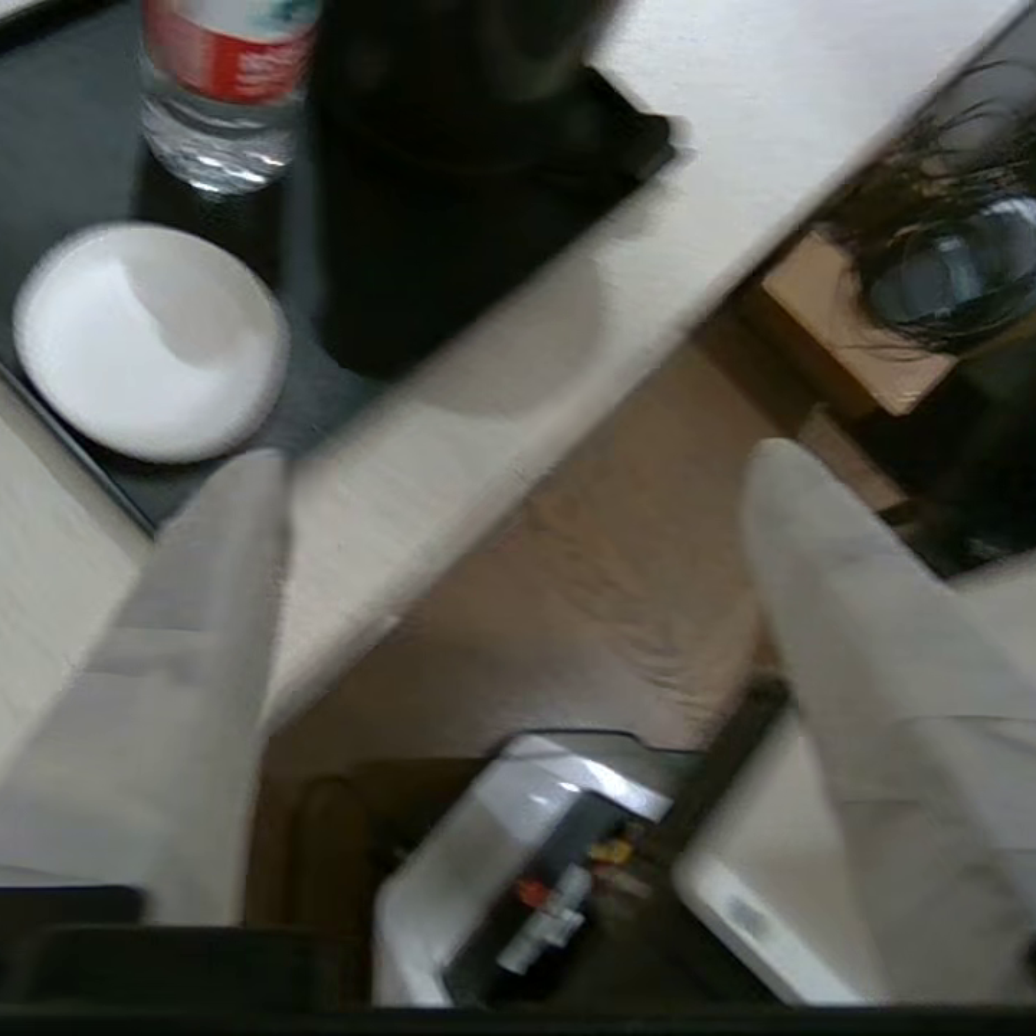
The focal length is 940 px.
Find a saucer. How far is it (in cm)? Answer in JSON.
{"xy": [151, 340], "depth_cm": 40.8}
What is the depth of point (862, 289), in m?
1.35
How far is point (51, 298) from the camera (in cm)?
39.5
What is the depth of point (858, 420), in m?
1.45
